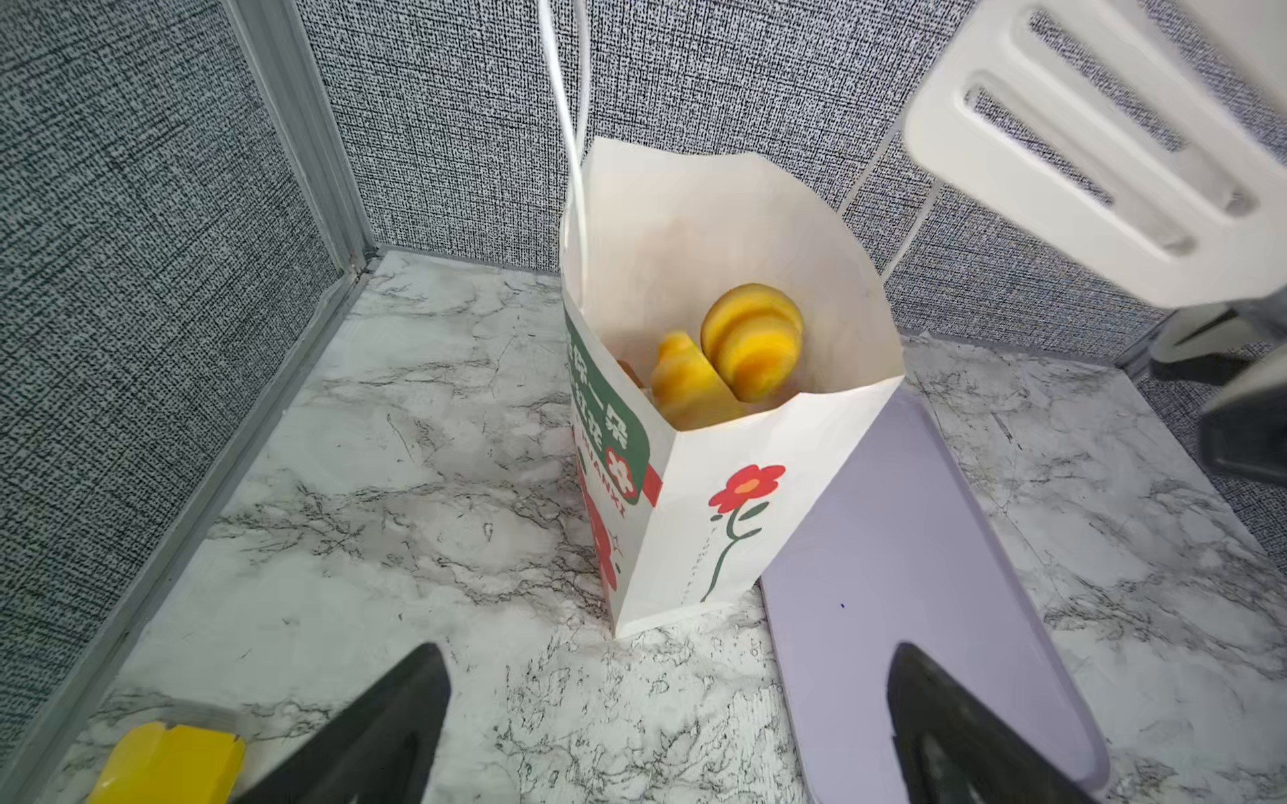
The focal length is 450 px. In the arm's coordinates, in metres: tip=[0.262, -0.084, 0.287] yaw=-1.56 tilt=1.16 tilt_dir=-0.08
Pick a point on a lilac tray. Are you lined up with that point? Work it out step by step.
Lilac tray: pixel (891, 567)
Where the gripper would land, going straight down: (580, 757)
Offset right in the image ≈ 0.278 m
Offset up in the image ≈ 0.139 m
Image right, in the arm's axes = (cos(yaw), sin(yaw)) = (cos(-1.56), sin(-1.56)) = (0.011, -1.000)
Image up, in the arm's axes = (-sin(yaw), cos(yaw)) = (1.000, 0.011)
Move = offset right · image right + offset up · image up = 0.278 · (0.011, -1.000) + 0.139 · (1.000, 0.011) = (0.142, -0.276) m
Target = tip + move = (0.262, -0.084) + (0.142, -0.276) = (0.404, -0.360) m
Distance to move = √(0.142² + (-0.276)²) = 0.310 m
Lined up (within 0.02 m)? 0.310 ≥ 0.02, so no
